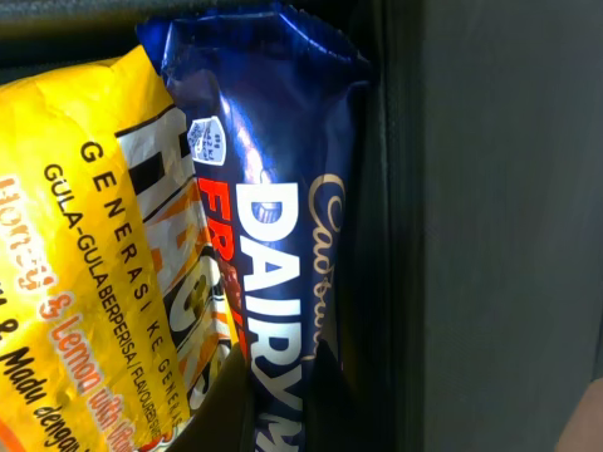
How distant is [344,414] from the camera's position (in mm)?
65

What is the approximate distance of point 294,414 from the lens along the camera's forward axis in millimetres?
77

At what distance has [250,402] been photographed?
0.238 feet

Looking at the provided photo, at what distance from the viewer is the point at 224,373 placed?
0.078 meters

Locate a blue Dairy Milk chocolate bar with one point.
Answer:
[266, 215]

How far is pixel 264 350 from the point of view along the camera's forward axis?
0.237 ft

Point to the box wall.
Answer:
(504, 188)

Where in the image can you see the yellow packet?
(25,226)

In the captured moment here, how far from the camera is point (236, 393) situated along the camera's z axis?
7.1 cm

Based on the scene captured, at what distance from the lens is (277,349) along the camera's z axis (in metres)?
0.072

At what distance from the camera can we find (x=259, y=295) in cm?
7.1
